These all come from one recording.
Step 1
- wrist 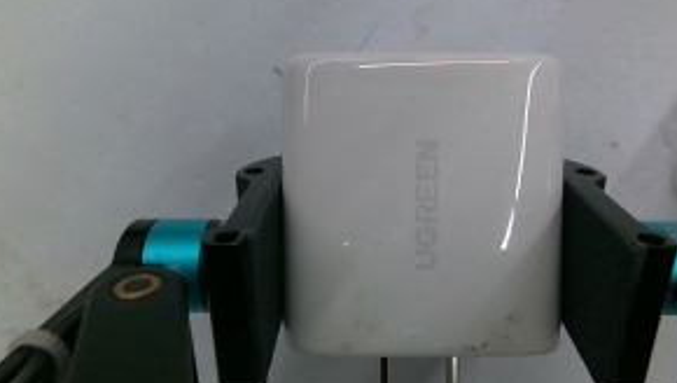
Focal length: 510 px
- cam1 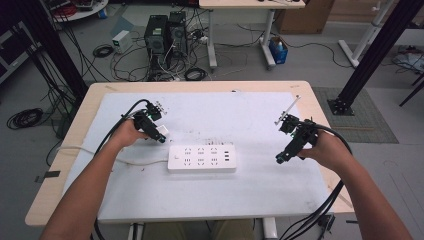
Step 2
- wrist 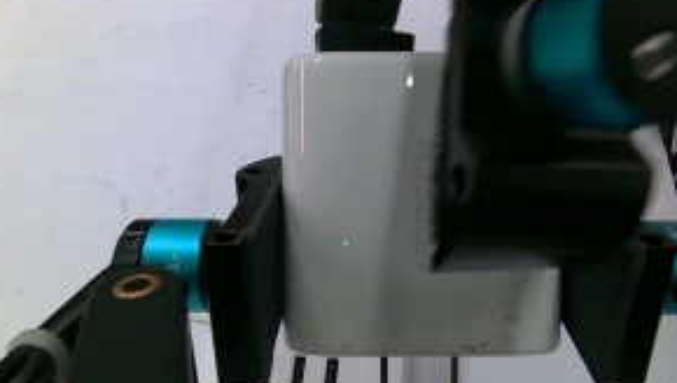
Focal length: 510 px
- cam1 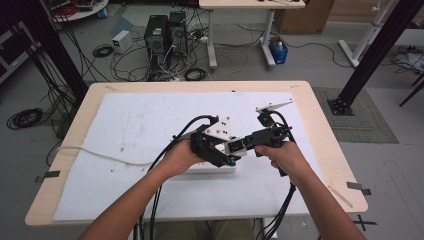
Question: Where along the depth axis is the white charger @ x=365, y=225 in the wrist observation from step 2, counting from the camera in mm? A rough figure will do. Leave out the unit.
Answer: 79

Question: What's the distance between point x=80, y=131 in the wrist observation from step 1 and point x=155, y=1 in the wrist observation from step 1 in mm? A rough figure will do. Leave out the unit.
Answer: 37

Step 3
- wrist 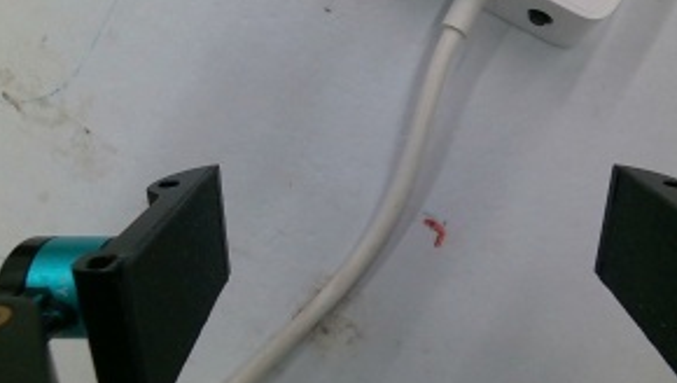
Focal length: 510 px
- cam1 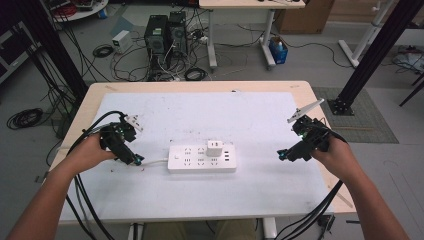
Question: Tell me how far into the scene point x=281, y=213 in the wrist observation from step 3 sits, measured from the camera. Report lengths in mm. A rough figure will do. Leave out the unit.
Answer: 195

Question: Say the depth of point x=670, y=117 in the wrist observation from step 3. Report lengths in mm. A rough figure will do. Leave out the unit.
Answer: 180

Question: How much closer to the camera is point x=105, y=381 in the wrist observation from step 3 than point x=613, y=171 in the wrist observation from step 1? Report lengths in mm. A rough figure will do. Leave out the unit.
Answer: 46

